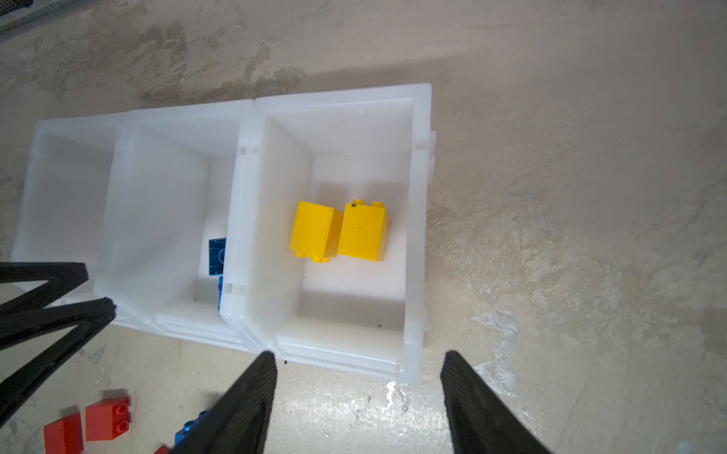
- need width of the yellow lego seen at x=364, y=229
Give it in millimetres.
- I'd put it at 35 millimetres.
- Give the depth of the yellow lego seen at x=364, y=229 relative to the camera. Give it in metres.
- I'd say 0.195 metres.
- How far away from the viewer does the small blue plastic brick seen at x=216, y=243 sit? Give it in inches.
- I'd estimate 9.6 inches.
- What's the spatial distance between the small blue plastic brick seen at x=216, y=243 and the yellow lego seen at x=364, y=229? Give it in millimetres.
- Somewhere around 149 millimetres.
